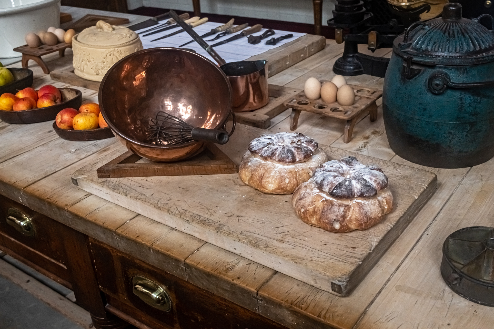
Prompt: What size is the wooden trivet seen at column 175, row 168 along its longest edge?
Response: I'd guess 0.33 meters.

Prompt: What depth does the camera see the teal cast iron pot at?
Response: About 1.76 meters.

Prompt: Which of the two, the cast iron balance scale or the white linen cloth seen at column 223, row 50, is further from the camera?
Response: Farther: the white linen cloth

Prompt: What depth would a depth sensor at the camera report for the cast iron pot lid seen at column 452, row 39?
Response: That's 1.74 meters.

